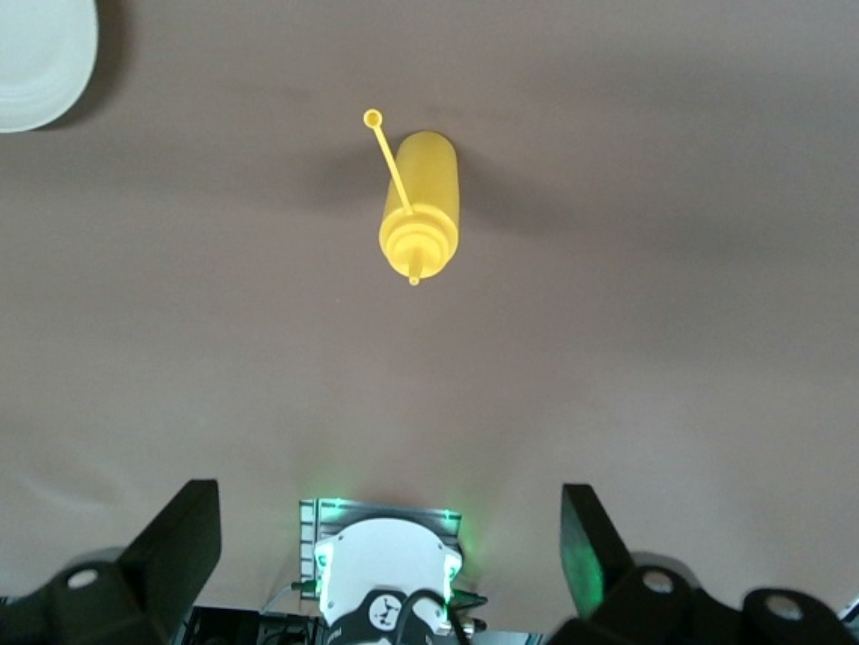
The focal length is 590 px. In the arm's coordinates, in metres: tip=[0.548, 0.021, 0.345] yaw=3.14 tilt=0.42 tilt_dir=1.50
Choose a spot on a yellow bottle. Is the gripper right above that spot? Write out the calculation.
Yellow bottle: pixel (421, 213)
Where the gripper would land: (421, 201)
Offset right in the image ~ 0.001 m
Offset up in the image ~ -0.004 m
Image right, in the arm's axes = (cos(yaw), sin(yaw)) = (cos(3.14), sin(3.14)) = (-1.000, 0.002)
Image up, in the arm's axes = (-sin(yaw), cos(yaw)) = (-0.002, -1.000)
Move = offset right * image right + offset up * image up = 0.001 * (-1.000, 0.002) + (-0.004) * (-0.002, -1.000) = (-0.001, 0.004) m
New position = tip + move = (0.548, 0.021) + (-0.001, 0.004) = (0.547, 0.025) m
Length of the move = sqrt((-0.001)**2 + 0.004**2) = 0.004 m
Lined up (within 0.02 m)? 0.004 < 0.02, so yes
